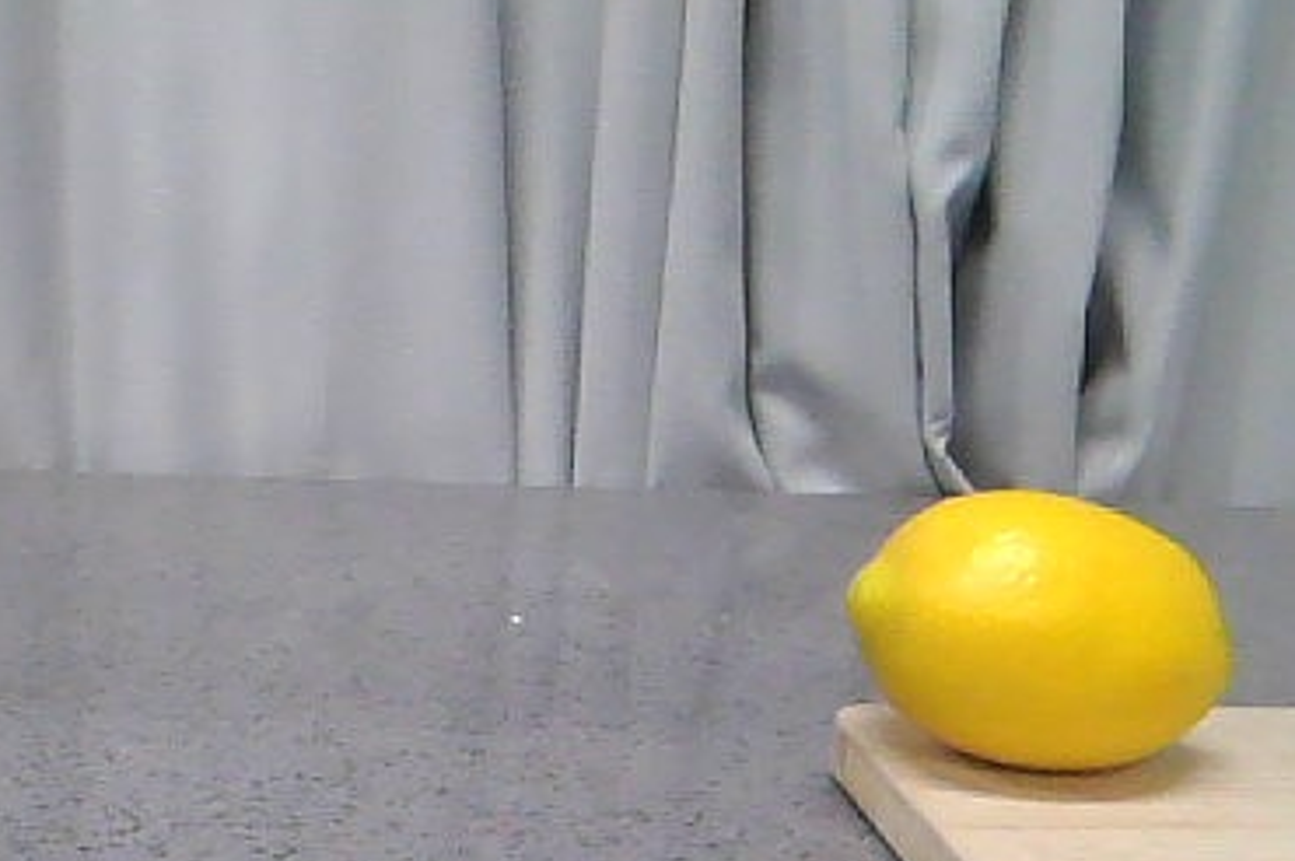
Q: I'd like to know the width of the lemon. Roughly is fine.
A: 8 centimetres
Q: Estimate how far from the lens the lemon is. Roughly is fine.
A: 38 centimetres
